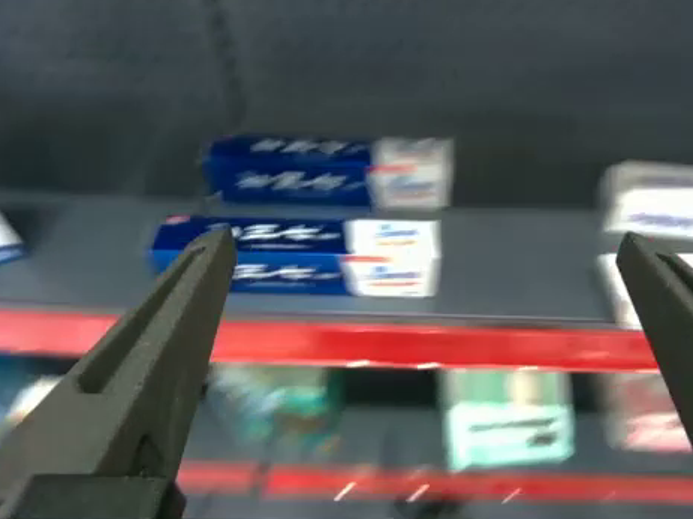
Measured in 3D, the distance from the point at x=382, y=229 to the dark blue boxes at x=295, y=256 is 3 inches.
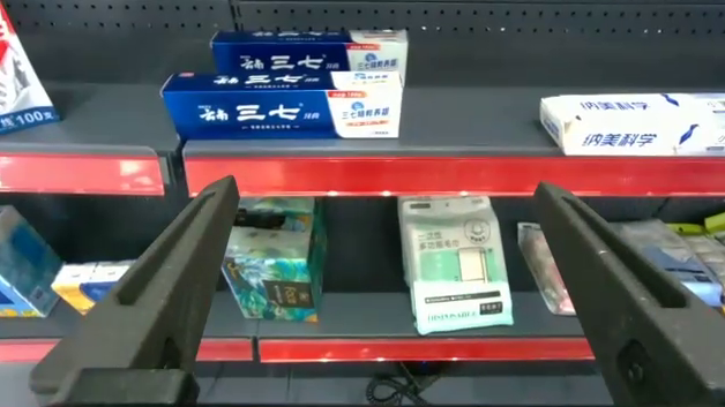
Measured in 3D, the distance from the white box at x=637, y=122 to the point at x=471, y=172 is 6 inches.
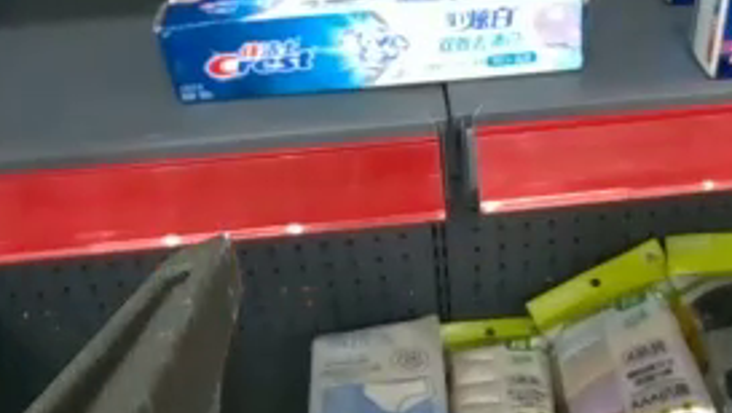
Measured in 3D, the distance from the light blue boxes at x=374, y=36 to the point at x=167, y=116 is 4 inches.
